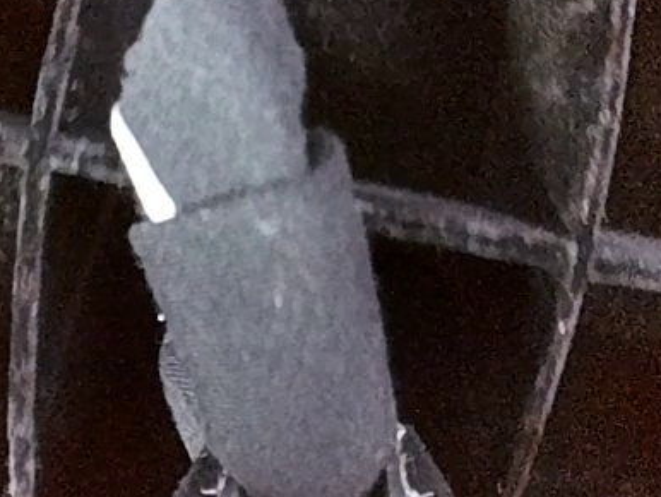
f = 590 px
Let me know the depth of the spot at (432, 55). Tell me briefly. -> I'd say 12.8cm.
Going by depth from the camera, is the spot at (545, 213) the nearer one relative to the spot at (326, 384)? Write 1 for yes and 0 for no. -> 0
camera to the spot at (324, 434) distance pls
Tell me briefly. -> Approximately 6.5cm.
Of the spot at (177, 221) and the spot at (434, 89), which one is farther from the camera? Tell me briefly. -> The more distant is the spot at (434, 89).
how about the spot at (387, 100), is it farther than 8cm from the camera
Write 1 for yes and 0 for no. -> 1
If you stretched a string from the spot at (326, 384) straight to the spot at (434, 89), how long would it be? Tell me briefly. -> Somewhere around 8.8cm.
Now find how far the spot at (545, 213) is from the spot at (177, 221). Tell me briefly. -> It comes to 6.8cm.
